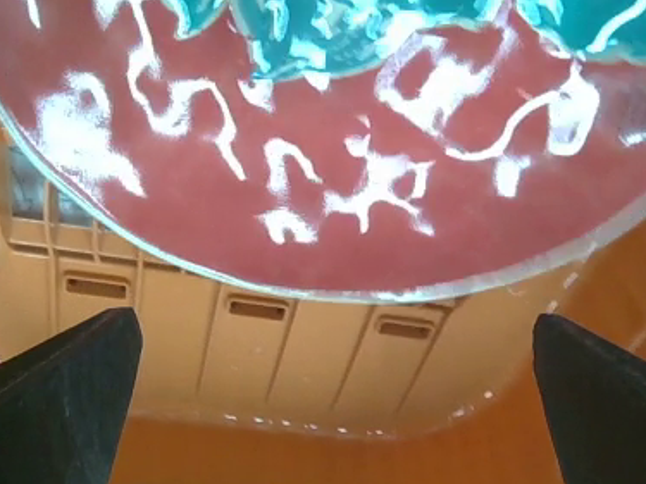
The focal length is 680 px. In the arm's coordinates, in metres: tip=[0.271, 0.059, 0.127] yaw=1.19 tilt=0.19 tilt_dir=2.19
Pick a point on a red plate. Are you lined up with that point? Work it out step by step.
Red plate: pixel (371, 83)
Spot straight below the gripper: (310, 132)
Error right in the picture ~ 0.019 m
Error up in the picture ~ 0.015 m
Picture right, in the arm's axes = (cos(yaw), sin(yaw)) = (cos(1.19), sin(1.19)) = (0.372, 0.928)
Picture up, in the arm's axes = (-sin(yaw), cos(yaw)) = (-0.928, 0.372)
Move = error right * picture right + error up * picture up = 0.019 * (0.372, 0.928) + 0.015 * (-0.928, 0.372) = (-0.007, 0.023) m
Goal = tip + move = (0.271, 0.059) + (-0.007, 0.023) = (0.264, 0.082) m
Length of the move = sqrt((-0.007)**2 + 0.023**2) = 0.024 m
Lined up (within 0.02 m)? 0.024 >= 0.02, so no
